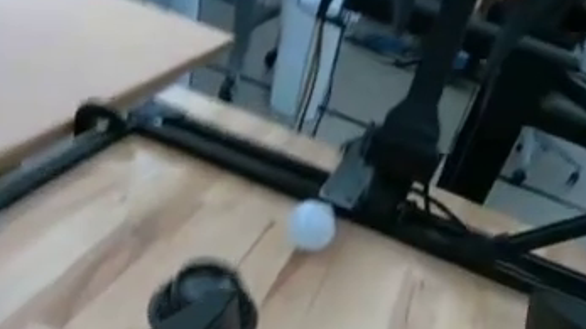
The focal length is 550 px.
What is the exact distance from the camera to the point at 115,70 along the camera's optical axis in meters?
0.945

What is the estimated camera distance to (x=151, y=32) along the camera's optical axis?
112.5cm

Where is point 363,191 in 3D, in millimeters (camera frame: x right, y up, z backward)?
(95, -37, -721)

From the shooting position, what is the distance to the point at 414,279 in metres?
0.664

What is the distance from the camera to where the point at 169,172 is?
739 mm

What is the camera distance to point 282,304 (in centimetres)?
57.7

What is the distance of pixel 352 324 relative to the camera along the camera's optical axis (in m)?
0.574

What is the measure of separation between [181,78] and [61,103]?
28.0 cm

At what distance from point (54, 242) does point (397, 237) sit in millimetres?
411

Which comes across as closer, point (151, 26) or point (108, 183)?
point (108, 183)

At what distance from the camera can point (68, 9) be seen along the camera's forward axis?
1123 millimetres

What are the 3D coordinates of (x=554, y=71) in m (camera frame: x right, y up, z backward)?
(0.427, 0.151, -0.876)

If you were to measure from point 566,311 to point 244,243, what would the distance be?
57.6 cm

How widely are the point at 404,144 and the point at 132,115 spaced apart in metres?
0.390

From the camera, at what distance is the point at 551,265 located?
2.325 ft

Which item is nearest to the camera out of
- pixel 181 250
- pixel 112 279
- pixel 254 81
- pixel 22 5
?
pixel 112 279

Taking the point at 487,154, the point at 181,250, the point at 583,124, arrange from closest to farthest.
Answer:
the point at 181,250
the point at 583,124
the point at 487,154

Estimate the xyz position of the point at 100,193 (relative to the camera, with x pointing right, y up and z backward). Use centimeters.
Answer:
(-22.7, -3.6, -66.9)

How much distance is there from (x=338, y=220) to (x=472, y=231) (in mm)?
182

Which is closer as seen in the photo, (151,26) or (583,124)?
(583,124)

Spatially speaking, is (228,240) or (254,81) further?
(254,81)

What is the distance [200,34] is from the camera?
3.888 ft

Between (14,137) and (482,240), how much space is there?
609mm
